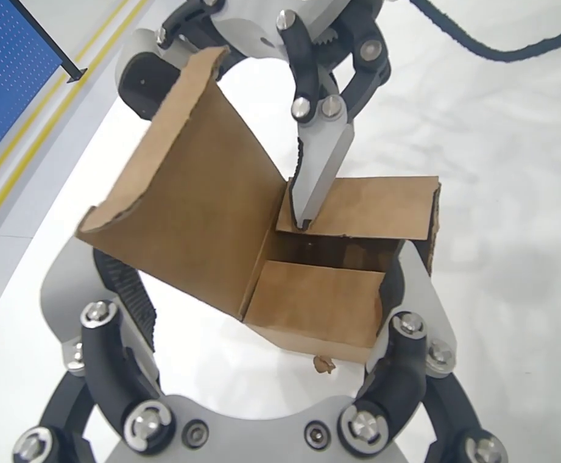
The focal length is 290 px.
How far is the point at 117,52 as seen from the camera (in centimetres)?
195.9

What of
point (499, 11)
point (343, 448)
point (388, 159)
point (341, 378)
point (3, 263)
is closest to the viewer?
point (343, 448)

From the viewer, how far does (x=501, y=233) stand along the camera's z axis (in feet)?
0.666

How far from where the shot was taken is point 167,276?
99mm

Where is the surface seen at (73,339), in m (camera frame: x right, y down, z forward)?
(-0.062, 0.032, 0.081)

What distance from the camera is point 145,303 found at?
0.342ft

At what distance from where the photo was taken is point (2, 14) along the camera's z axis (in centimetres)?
142.9

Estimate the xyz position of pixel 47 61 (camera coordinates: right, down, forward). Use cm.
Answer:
(-153.7, -113.1, 172.2)

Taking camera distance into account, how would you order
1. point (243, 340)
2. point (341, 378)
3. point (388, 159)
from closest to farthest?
point (341, 378)
point (243, 340)
point (388, 159)

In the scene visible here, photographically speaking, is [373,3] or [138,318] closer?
[138,318]

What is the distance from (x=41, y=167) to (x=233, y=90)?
1.778 meters

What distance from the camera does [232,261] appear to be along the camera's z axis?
0.417ft

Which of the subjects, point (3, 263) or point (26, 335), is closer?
point (26, 335)

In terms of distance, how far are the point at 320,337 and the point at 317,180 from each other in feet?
0.222

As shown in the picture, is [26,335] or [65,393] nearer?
[65,393]

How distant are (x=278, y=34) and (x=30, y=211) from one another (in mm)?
1797

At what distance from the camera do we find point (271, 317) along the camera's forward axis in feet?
0.442

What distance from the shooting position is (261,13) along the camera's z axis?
120 mm

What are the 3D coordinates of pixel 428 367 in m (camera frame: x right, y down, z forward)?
(0.041, 0.038, 0.084)

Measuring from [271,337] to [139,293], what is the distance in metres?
0.075

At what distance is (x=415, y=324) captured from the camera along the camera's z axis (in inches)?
3.46

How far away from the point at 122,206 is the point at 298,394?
0.536ft

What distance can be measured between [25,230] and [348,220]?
5.714 ft
